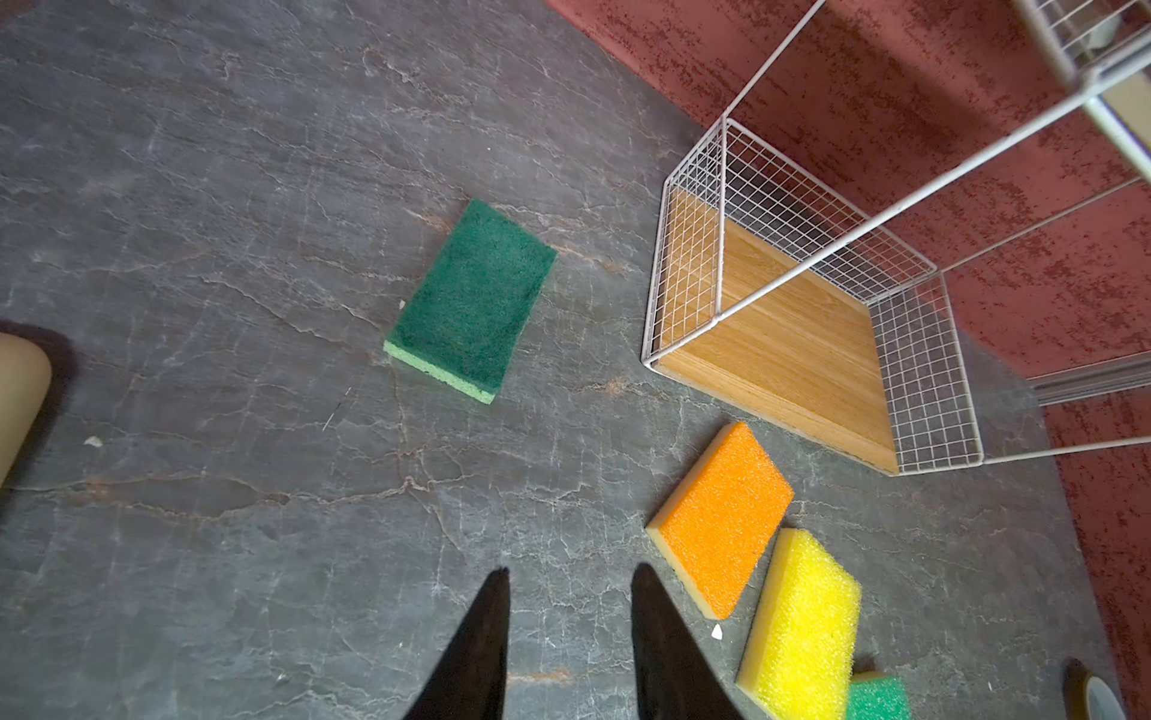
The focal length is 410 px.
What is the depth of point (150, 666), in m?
0.16
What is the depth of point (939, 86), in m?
0.41
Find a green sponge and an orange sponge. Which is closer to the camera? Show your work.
Green sponge: pixel (461, 323), depth: about 24.5 cm
Orange sponge: pixel (713, 526), depth: about 27.6 cm
Comparison: 24.5 < 27.6
Closer to the camera: green sponge
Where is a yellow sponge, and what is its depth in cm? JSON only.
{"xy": [801, 643], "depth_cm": 27.5}
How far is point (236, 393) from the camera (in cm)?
20.4
